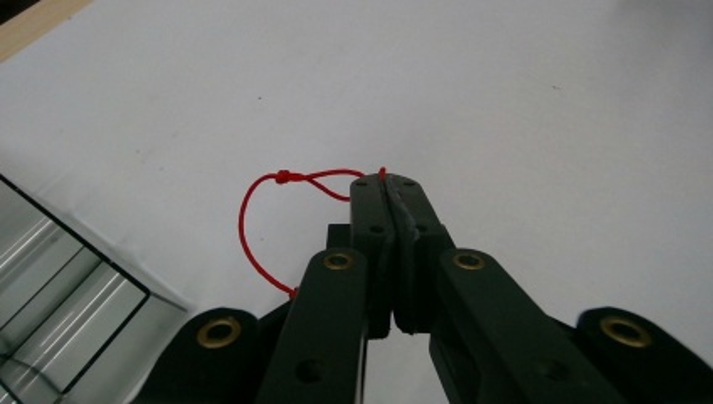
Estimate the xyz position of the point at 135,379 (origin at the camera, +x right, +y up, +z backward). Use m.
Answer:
(-0.104, -0.083, -0.170)

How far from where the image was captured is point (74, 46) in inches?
11.71

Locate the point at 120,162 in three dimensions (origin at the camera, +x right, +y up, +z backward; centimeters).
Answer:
(-15.3, 2.6, -23.5)

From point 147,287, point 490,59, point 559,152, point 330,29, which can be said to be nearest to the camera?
point 147,287

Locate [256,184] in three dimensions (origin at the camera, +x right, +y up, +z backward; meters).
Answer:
(-0.060, 0.011, -0.218)

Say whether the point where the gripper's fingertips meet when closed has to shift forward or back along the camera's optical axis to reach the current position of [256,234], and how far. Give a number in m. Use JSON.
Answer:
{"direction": "forward", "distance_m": 0.090}

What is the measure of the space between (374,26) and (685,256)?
243 millimetres

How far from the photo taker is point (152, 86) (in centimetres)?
26.7

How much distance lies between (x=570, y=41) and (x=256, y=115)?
22.7cm

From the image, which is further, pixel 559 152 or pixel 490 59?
pixel 490 59

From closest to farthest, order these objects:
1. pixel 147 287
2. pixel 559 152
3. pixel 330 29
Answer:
pixel 147 287 → pixel 559 152 → pixel 330 29

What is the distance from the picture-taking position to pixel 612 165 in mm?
208

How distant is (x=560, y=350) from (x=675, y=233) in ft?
0.625

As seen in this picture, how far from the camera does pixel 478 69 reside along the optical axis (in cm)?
25.0

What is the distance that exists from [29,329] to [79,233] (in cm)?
5.4

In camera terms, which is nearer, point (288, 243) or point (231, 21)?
point (288, 243)

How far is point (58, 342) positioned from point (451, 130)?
242mm

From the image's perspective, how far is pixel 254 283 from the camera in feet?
0.624

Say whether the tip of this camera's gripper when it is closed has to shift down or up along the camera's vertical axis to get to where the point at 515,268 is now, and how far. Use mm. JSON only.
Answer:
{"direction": "down", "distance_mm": 26}

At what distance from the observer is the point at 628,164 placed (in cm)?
20.8

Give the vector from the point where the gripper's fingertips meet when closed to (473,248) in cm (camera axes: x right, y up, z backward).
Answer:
(5.1, -1.7, -7.8)

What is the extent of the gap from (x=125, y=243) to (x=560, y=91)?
283 millimetres

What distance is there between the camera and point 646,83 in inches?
9.23

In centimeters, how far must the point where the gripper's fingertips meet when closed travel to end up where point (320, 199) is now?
10.3

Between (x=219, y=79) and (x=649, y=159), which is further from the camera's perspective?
(x=219, y=79)

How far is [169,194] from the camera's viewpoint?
22.0cm

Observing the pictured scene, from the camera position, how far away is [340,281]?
6.9cm
